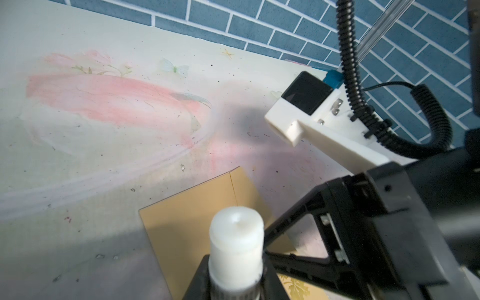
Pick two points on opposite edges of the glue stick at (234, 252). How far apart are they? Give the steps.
Real span ≈ 2.1 cm
Opposite edges: (210, 252), (262, 254)
Span in pixels = √((262 − 210)² + (254 − 252)²) = 52 px
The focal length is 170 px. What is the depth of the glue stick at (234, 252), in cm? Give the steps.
Distance = focal length × real span / span in pixels = 170 × 2.1 / 52 = 6.9 cm
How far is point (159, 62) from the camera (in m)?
0.255
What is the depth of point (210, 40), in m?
0.393
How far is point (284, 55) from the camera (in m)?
0.498
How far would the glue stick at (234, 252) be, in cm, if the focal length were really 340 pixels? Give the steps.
Distance = focal length × real span / span in pixels = 340 × 2.1 / 52 = 13.7 cm
